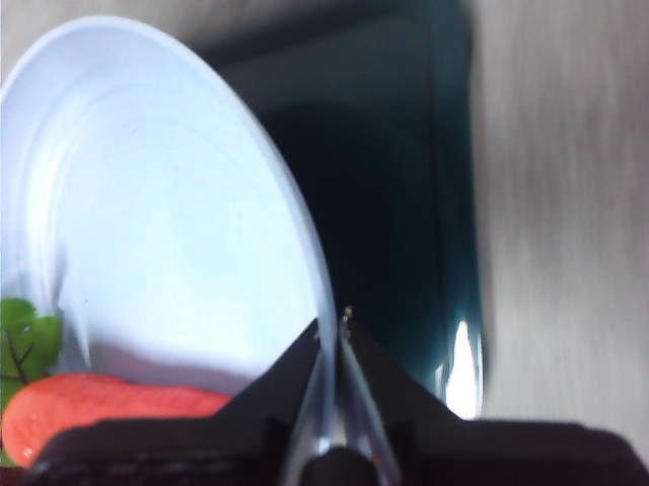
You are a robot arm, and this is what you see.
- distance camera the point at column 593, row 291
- 15.4 centimeters.
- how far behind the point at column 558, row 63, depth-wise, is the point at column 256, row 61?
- 5.0 centimeters.
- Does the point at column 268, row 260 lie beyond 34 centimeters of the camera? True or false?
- False.
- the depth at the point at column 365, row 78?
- 18.0 centimeters.
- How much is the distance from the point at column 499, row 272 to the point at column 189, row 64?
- 13.9 centimeters.
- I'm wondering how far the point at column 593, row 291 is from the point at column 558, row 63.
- 7.8 centimeters.
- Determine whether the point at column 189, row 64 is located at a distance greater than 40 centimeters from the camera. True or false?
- False.
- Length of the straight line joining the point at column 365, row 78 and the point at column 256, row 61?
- 5.5 centimeters.
